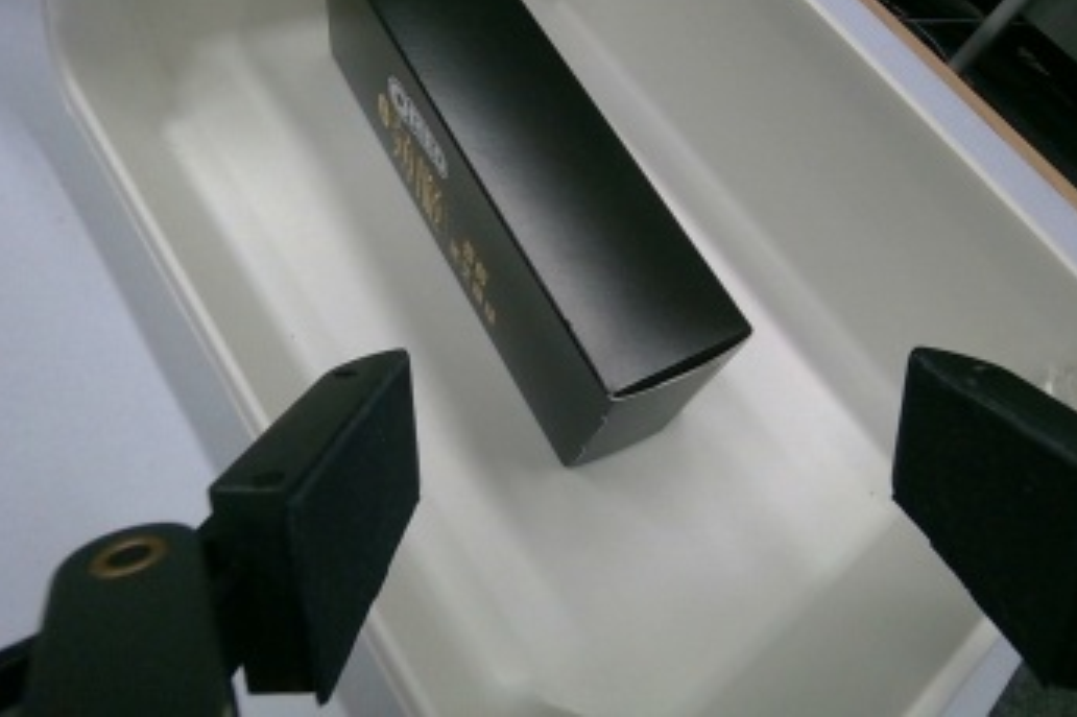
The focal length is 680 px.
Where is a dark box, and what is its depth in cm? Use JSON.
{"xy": [615, 320], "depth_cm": 17.5}
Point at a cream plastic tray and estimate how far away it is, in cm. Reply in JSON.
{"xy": [702, 577], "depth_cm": 20.9}
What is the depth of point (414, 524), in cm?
19.1
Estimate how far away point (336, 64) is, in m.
0.261
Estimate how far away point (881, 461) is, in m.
0.250
